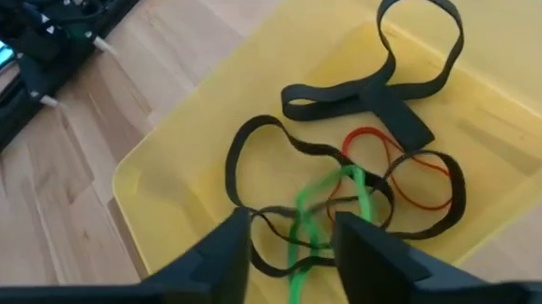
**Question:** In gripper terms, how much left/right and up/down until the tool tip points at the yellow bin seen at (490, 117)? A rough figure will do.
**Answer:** right: 13 cm; up: 2 cm

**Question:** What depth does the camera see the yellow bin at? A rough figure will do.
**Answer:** 19 cm

